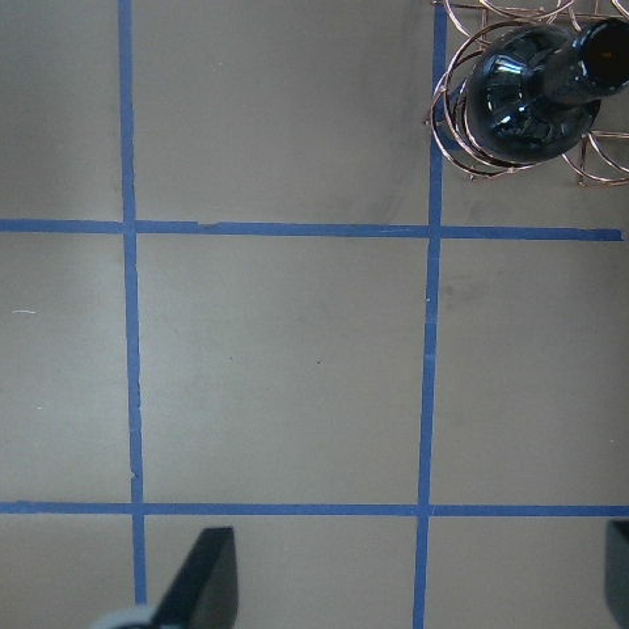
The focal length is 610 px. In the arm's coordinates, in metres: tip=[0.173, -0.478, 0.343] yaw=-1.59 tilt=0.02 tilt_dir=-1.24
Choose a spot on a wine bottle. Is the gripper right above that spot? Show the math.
Wine bottle: pixel (539, 84)
Going straight down, the gripper lands at: (379, 348)
Gap right in the picture ≈ 0.071 m
Gap up in the picture ≈ 0.154 m
Picture right, in the arm's axes = (cos(yaw), sin(yaw)) = (cos(-1.59), sin(-1.59)) = (-0.019, -1.000)
Picture up, in the arm's axes = (-sin(yaw), cos(yaw)) = (1.000, -0.019)
Move = gap right × picture right + gap up × picture up = 0.071 × (-0.019, -1.000) + 0.154 × (1.000, -0.019) = (0.153, -0.074) m
Target = tip + move = (0.173, -0.478) + (0.153, -0.074) = (0.326, -0.552) m
Length of the move = √(0.153² + (-0.074)²) = 0.170 m
Lined up (within 0.02 m)? 0.170 ≥ 0.02, so no
